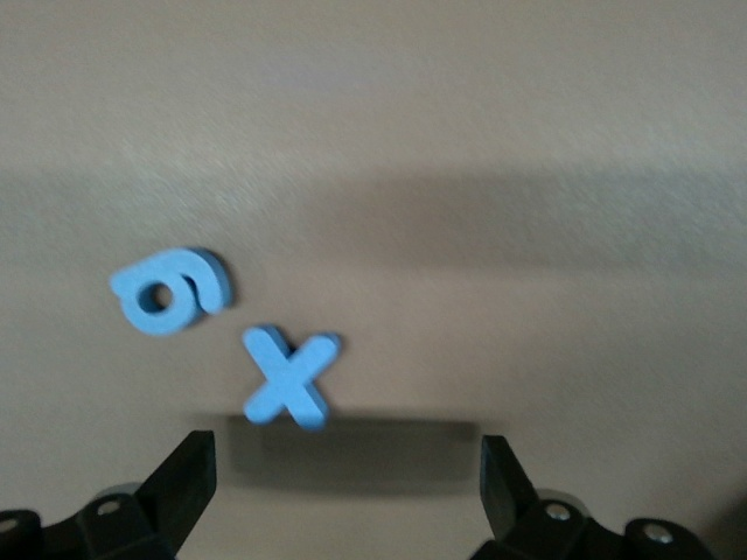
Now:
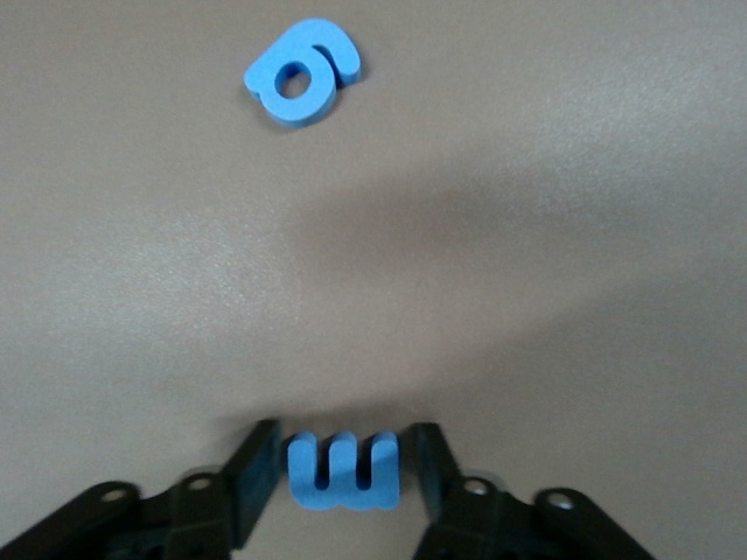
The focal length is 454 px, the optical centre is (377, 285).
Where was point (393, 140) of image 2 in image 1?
[242, 368]
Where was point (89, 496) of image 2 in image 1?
on the gripper
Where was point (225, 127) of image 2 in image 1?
[91, 303]
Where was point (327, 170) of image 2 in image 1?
[174, 372]
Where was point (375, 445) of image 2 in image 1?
out of view
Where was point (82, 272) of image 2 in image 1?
out of view
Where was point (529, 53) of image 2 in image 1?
[391, 336]
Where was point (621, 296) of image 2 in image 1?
out of view
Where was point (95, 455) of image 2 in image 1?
out of view
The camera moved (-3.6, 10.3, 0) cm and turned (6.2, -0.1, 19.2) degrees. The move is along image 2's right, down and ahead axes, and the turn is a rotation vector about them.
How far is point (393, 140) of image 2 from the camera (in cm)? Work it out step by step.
Match in image 1: (242, 368)
Lens distortion: small
Without the rotation = (242, 368) rotated by (-6.2, 0.1, -19.2) degrees = (283, 460)
Shift in y = 460 - 140 = 320 px
Pixels from centre = 460 - 285 = 175 px
Depth = (focal length * move down - pixels from centre * move ahead) / shift = (454 * 10.3 - 175 * 0) / 320 = (4676.2 - 0) / 320 = 4676.2 / 320 = 14.6 cm
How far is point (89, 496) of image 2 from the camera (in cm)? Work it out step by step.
Match in image 1: it moves with the camera, so can't triangulate
Depth by eye ≈ 10.6 cm
